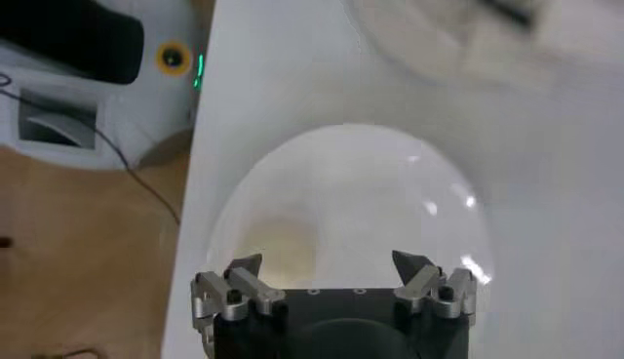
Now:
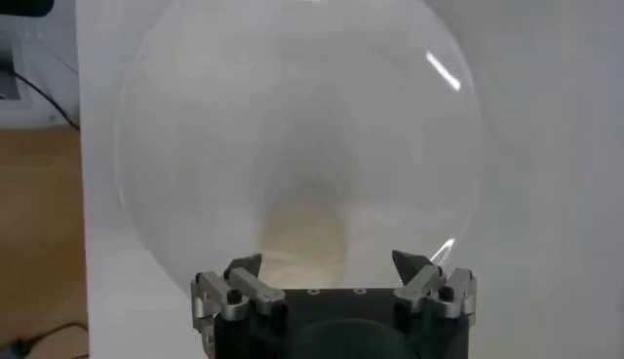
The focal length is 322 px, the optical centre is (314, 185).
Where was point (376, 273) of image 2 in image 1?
out of view
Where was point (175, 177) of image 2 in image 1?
hidden
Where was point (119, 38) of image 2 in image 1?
[219, 170]
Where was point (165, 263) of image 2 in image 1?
hidden
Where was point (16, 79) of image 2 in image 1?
[95, 134]
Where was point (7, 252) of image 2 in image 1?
[47, 275]
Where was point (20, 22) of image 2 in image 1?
[110, 89]
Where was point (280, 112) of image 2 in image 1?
[331, 235]
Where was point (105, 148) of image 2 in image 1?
[196, 252]
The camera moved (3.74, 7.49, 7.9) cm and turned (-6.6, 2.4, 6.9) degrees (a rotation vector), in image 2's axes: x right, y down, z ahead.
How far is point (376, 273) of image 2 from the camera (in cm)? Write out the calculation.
In image 1: out of view, so can't triangulate
Depth by eye ≈ 31.0 cm
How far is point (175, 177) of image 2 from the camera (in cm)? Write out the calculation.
In image 1: hidden, so can't triangulate
Depth by eye ≈ 26.0 cm
